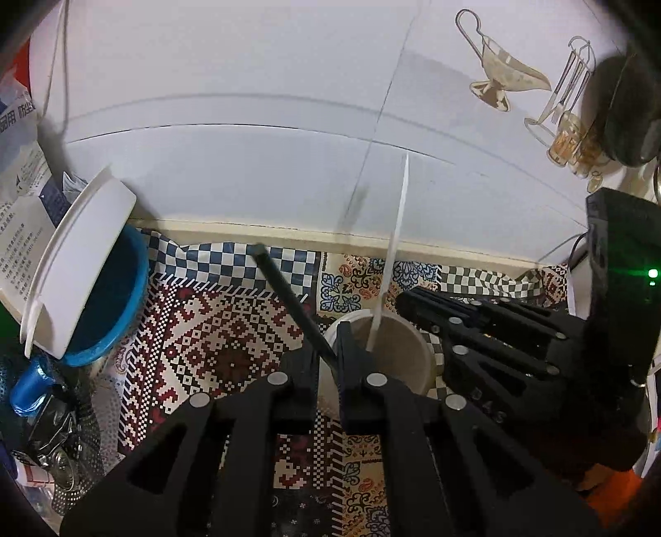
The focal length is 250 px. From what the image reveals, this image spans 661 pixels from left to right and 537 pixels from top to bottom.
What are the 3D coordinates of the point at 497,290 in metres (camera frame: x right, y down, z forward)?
(0.296, 0.042, 0.381)

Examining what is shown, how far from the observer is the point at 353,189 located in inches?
10.40

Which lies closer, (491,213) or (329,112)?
(329,112)

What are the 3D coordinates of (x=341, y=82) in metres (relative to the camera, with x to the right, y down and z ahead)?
(0.009, -0.151, 0.169)

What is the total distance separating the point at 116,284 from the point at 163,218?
0.11 m

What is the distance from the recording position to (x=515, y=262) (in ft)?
1.25

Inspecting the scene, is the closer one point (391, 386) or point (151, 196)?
point (391, 386)

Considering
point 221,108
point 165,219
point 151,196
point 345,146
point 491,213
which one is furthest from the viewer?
point 491,213

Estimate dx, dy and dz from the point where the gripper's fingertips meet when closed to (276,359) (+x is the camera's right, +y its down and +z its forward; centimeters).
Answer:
(-5.7, 6.3, 12.0)

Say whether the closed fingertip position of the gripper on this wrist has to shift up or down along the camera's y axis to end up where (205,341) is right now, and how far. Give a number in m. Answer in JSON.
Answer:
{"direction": "down", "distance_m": 0.046}

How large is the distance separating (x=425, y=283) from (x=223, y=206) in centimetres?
28.1

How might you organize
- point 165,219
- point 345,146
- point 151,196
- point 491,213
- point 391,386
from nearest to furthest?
point 391,386
point 345,146
point 151,196
point 165,219
point 491,213

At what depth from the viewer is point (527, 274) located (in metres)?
0.39

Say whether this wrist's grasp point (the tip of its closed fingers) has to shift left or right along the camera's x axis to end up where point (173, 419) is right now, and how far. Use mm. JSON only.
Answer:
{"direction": "left", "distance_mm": 47}

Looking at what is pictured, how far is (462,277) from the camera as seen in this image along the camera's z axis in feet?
1.19

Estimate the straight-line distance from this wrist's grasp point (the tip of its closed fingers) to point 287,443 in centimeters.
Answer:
16.0

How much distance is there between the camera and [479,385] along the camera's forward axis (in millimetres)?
82

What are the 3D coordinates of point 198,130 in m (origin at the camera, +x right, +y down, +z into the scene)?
(-0.124, -0.127, 0.190)

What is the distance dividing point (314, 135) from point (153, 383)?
0.30m

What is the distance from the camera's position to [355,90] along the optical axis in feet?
0.58

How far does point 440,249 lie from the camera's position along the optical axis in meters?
0.35

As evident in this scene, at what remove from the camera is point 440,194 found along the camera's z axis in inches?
10.69

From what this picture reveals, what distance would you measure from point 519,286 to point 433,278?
0.21 m

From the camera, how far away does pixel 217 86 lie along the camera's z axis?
6.25 inches

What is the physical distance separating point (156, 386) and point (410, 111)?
367 mm

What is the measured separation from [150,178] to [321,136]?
0.644 ft
